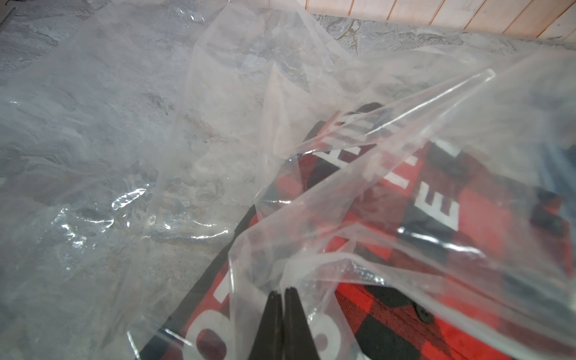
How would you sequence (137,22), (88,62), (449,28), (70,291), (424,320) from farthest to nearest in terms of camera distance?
(449,28) → (137,22) → (88,62) → (70,291) → (424,320)

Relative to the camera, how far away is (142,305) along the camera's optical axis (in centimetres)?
17.0

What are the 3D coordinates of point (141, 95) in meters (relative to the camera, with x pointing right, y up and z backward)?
(-0.172, 0.100, -0.244)

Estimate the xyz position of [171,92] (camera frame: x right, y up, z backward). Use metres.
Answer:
(-0.137, 0.104, -0.247)

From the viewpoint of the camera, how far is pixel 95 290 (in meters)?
0.17

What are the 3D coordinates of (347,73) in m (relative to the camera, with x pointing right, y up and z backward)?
(0.087, 0.139, -0.273)

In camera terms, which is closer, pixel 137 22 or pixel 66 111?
pixel 66 111

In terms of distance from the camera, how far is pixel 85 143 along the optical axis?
0.718 ft

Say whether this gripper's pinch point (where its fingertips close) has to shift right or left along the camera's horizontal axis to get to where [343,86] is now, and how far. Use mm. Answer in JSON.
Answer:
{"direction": "right", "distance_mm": 78}

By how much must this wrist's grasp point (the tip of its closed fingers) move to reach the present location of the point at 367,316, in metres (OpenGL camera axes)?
(0.055, -0.030, -0.036)

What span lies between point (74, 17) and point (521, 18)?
699 millimetres

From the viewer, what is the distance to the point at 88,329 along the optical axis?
0.16 metres

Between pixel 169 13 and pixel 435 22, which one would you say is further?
pixel 435 22

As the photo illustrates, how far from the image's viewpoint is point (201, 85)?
0.25 m

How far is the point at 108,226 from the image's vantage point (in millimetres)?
190

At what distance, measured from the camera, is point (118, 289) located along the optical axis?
173 mm

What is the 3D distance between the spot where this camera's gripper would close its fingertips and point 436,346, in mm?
108

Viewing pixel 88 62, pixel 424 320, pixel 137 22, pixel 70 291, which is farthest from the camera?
pixel 137 22

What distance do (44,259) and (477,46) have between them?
0.59 metres

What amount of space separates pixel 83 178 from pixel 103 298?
11.4 centimetres

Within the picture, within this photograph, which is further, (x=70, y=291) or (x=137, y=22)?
(x=137, y=22)

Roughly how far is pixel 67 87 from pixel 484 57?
573mm

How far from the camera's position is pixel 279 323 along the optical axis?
0.07 meters

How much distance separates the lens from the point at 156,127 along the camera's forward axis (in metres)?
0.23

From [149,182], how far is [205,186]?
57 mm

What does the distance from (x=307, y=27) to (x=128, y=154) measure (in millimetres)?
291

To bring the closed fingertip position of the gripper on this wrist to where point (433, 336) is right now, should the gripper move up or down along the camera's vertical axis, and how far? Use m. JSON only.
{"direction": "down", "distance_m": 0.040}
